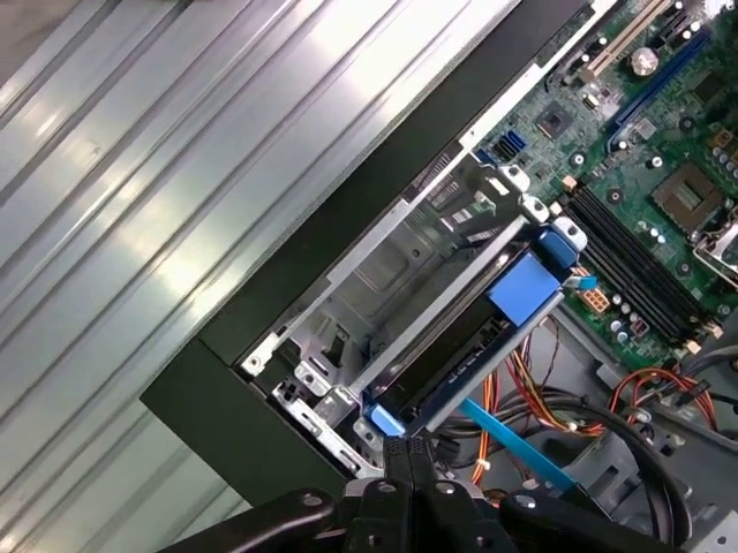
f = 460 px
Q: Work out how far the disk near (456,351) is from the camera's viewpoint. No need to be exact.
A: 8 inches
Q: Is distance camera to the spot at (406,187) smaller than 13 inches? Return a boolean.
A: true
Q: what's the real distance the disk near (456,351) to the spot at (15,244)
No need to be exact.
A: 14 inches
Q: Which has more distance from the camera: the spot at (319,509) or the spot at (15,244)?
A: the spot at (15,244)
